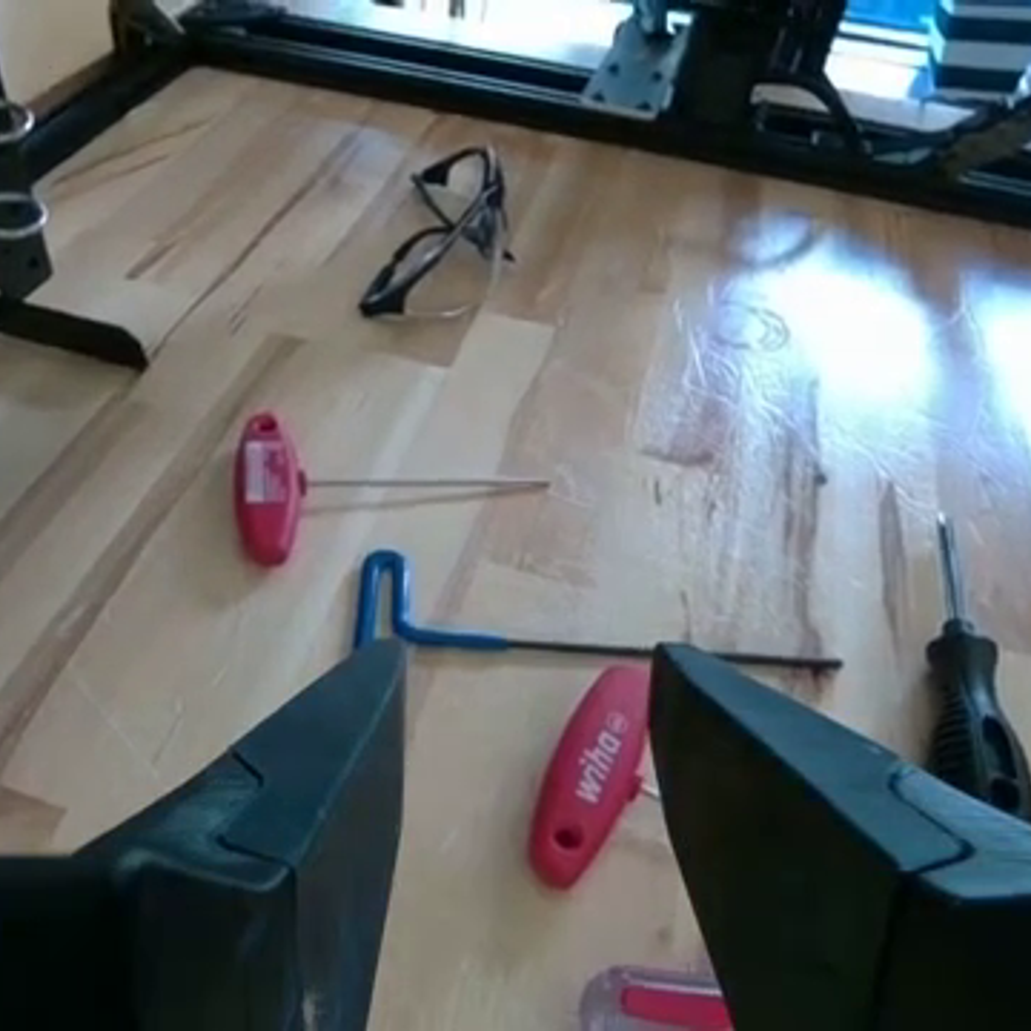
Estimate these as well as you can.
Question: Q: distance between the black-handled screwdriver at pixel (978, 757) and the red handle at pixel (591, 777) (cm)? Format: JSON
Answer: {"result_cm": 11.7}

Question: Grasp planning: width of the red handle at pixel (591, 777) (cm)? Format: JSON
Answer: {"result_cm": 2.7}

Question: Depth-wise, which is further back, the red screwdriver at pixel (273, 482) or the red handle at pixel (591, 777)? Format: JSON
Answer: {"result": "red screwdriver"}

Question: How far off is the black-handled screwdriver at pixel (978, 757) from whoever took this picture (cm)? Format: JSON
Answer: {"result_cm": 27.6}

